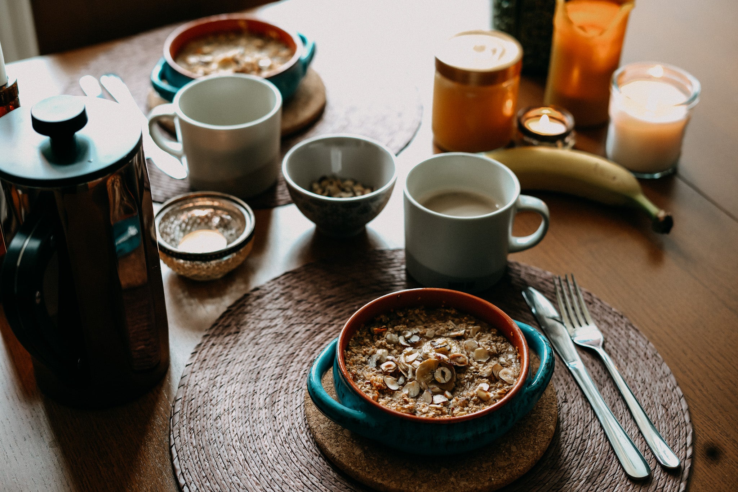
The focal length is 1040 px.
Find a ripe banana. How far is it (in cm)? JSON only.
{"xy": [580, 178], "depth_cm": 96.0}
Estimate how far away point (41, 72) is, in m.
1.11
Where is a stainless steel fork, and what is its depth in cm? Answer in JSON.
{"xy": [595, 342], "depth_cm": 80.8}
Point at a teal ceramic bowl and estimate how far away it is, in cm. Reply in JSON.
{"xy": [432, 428], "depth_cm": 68.9}
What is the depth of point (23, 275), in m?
0.66
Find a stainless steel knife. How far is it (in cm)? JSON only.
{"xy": [586, 384], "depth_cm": 77.4}
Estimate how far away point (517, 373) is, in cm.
72.6
